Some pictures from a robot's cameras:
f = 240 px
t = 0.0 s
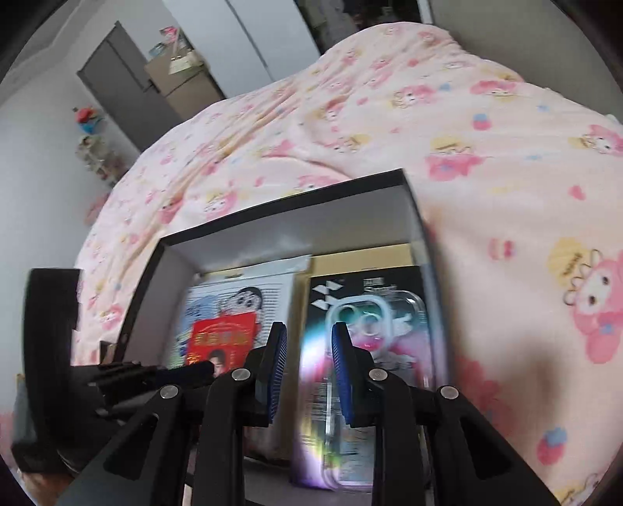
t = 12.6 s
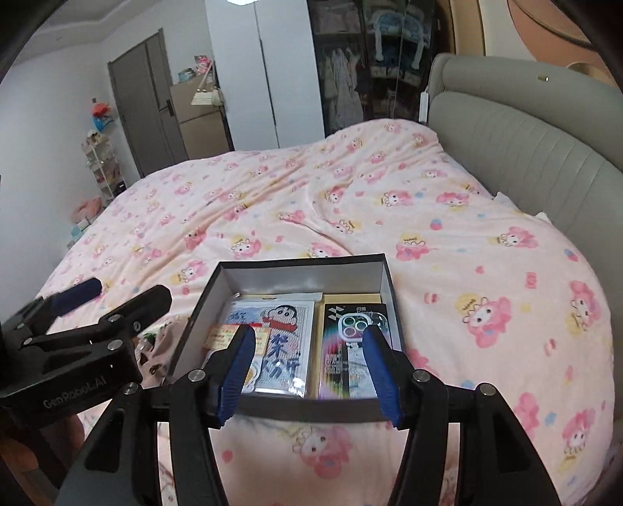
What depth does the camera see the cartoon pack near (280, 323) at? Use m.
0.380 m
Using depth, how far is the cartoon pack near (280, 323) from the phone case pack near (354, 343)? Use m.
0.122 m
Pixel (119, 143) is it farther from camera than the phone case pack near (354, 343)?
yes
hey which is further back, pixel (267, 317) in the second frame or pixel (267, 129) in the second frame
pixel (267, 129) in the second frame
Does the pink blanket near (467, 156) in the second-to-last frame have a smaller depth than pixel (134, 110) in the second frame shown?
yes
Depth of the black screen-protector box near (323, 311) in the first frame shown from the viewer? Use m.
0.194 m
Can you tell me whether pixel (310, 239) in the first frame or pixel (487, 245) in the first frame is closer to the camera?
pixel (487, 245) in the first frame
